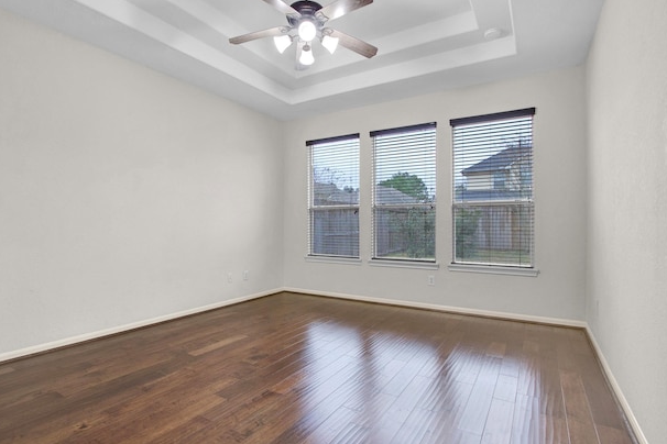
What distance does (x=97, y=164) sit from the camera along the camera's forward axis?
3.33 meters

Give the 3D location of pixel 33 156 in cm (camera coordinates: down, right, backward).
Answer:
(-55, -250, -289)

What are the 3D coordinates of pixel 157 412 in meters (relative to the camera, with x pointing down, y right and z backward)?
(1.10, -1.01, -2.00)

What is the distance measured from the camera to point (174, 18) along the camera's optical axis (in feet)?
10.5

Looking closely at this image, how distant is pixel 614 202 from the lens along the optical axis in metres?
2.40

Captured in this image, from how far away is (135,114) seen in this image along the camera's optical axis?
365 centimetres

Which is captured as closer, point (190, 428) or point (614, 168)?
point (190, 428)

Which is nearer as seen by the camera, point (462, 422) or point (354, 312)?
point (462, 422)

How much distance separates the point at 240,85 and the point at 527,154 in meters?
3.46

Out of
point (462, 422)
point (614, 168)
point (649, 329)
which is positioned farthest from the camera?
point (614, 168)

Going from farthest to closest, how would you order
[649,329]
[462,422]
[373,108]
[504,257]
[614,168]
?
[373,108], [504,257], [614,168], [462,422], [649,329]

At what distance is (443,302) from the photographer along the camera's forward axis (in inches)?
173

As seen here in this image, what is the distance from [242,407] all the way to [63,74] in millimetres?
3215

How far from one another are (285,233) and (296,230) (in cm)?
22

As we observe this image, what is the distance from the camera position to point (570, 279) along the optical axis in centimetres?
373

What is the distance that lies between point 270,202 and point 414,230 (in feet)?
7.36

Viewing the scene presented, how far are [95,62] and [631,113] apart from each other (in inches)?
167

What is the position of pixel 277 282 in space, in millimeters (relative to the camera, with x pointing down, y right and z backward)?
(981, -894, -5609)

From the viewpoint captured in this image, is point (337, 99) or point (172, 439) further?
point (337, 99)

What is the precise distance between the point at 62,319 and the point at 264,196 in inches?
115

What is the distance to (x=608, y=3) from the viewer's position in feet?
8.24

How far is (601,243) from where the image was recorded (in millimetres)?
2850

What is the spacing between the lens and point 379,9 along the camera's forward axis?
10.9ft
